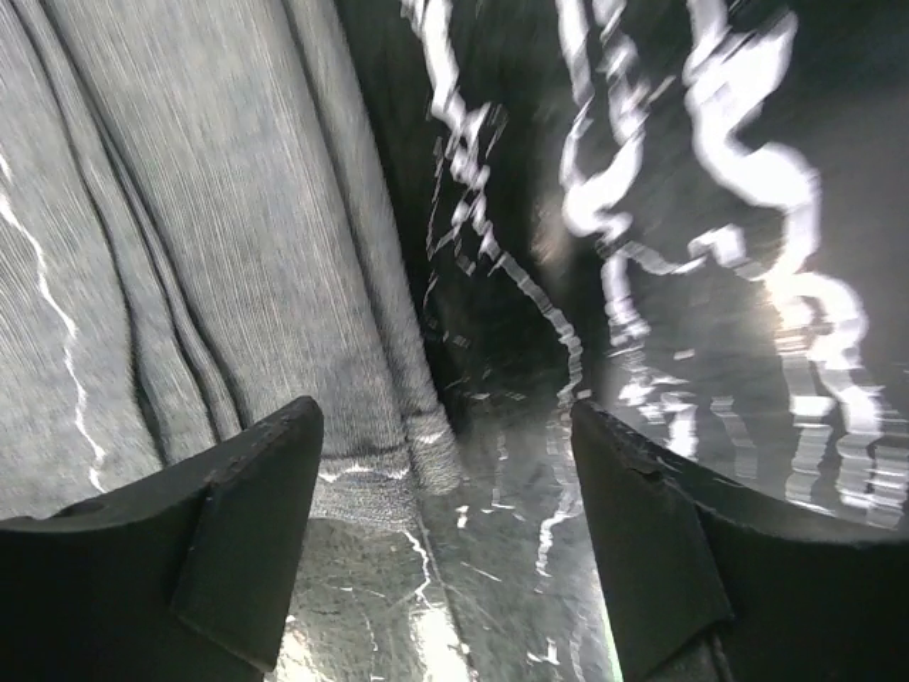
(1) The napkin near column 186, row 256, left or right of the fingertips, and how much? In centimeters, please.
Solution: 7.3cm left
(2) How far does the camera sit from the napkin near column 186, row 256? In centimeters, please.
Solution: 15.2cm
